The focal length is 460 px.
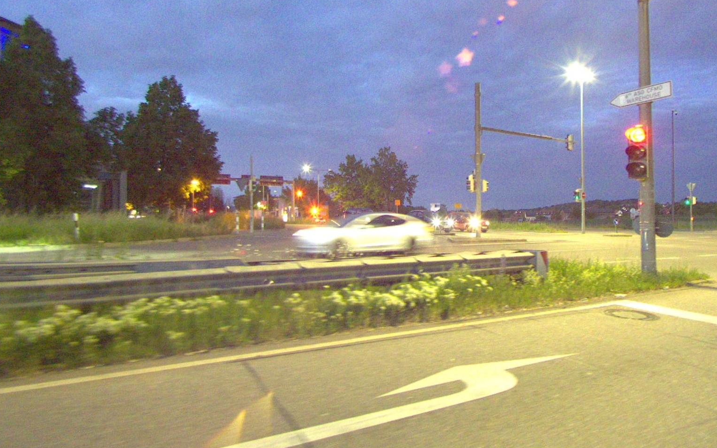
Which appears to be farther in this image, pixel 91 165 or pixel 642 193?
pixel 91 165

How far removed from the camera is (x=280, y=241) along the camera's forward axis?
2093 cm

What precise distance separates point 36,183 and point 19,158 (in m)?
10.2

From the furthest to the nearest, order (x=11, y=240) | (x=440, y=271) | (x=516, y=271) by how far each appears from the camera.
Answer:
(x=11, y=240) > (x=516, y=271) > (x=440, y=271)

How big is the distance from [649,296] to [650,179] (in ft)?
10.1

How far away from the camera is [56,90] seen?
88.6 feet

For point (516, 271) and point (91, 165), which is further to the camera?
point (91, 165)

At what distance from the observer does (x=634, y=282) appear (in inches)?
359

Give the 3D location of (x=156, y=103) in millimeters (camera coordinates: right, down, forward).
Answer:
(-18341, -10542, 42531)

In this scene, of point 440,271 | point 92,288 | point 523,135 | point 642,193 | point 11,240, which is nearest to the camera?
point 92,288

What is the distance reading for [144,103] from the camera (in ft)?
138

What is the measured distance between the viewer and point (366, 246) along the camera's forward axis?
1512cm

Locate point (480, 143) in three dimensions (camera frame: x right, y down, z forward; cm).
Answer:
(655, -413, 2422)

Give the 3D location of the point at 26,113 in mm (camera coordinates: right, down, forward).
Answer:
(-17981, -5790, 25726)

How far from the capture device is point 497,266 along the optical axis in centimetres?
829

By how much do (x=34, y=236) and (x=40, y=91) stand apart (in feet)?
49.0

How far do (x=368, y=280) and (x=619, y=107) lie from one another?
25.9 ft

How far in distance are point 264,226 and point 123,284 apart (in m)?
22.4

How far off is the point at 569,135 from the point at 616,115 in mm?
19673

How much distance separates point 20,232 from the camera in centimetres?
1603

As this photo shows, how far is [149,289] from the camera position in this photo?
558 cm

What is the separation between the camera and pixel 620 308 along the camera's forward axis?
7.31 meters

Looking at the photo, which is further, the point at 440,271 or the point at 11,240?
the point at 11,240
